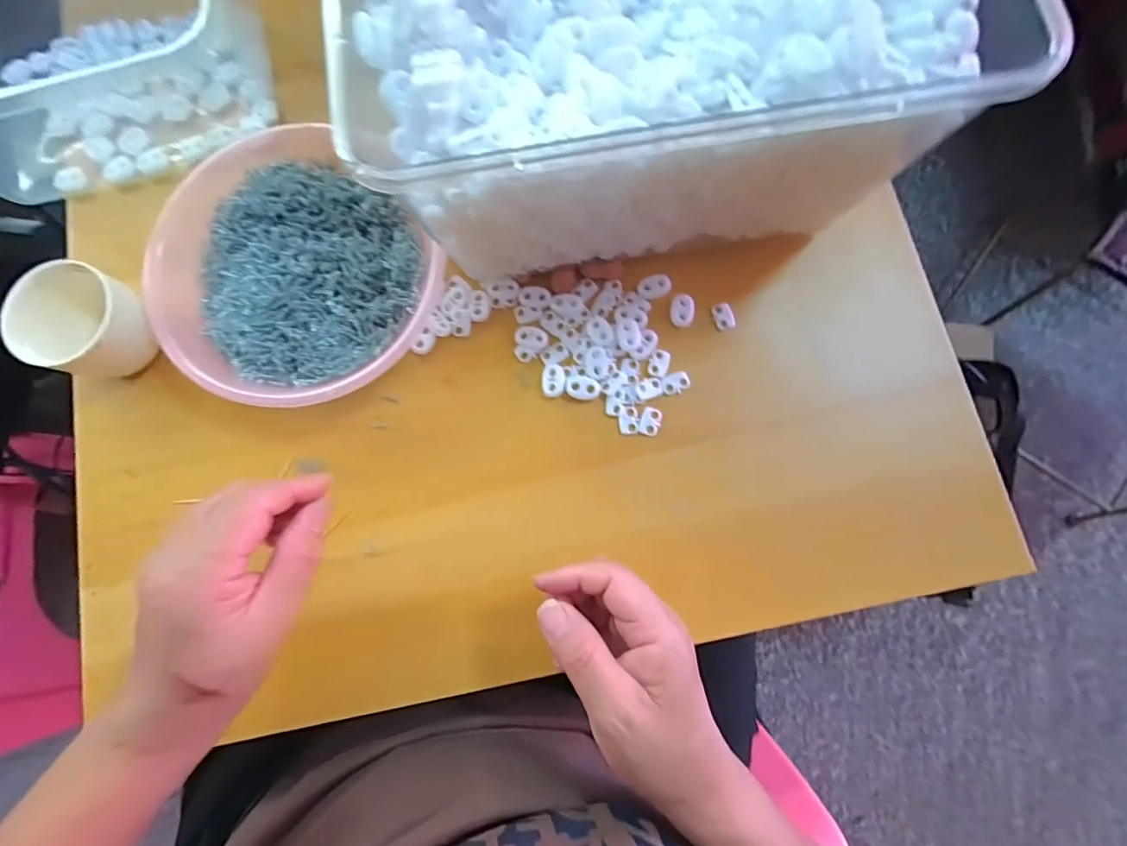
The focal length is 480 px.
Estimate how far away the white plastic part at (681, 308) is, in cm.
32.3
